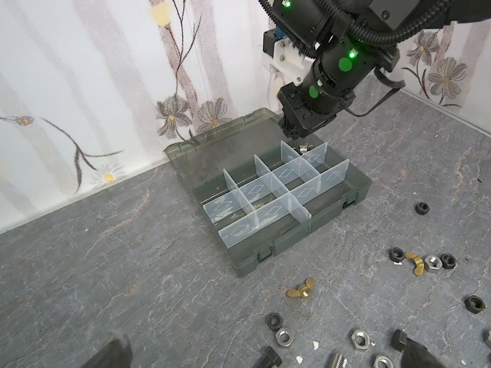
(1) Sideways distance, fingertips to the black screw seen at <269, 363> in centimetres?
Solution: 0.9 cm to the right.
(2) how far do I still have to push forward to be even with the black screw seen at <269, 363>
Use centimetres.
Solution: 17.1 cm in the pointing direction.
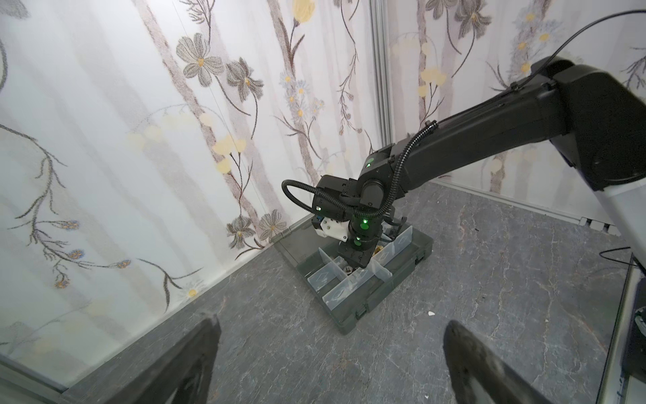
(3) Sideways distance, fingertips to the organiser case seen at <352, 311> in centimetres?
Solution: 4.9 cm to the right.
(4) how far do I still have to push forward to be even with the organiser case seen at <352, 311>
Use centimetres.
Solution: 24.9 cm in the pointing direction.
